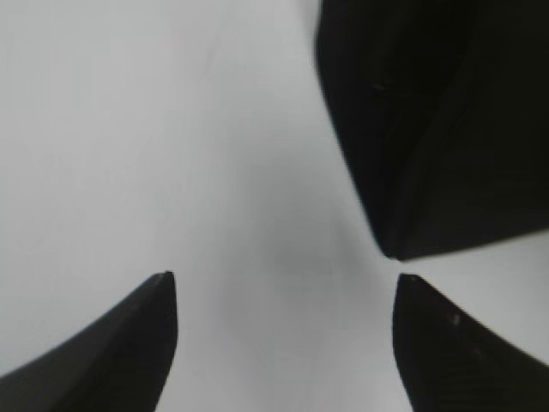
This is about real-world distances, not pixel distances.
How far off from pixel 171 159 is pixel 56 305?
4.61 inches

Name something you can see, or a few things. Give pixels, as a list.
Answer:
- bag (429,129)

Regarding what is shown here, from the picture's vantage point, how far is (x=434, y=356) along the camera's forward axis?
0.298 ft

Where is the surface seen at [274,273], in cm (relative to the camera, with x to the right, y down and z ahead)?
(0.0, 5.0, 25.8)

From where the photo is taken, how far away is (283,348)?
0.820ft

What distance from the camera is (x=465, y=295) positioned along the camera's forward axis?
0.243 meters

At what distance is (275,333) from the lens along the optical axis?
25.2cm

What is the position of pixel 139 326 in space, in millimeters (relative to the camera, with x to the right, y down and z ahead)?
(-29, 29, 93)

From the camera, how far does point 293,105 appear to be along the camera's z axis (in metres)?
0.278

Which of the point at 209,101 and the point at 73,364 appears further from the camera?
the point at 209,101

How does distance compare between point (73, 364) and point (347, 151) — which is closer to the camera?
point (73, 364)

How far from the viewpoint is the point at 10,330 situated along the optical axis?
10.54 inches

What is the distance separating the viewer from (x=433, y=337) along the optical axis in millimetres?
91

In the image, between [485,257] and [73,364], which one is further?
[485,257]

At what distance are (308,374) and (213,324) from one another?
0.063 meters

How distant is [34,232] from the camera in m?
0.281

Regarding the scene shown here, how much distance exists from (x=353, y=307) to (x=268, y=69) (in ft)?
0.538

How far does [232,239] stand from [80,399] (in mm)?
199
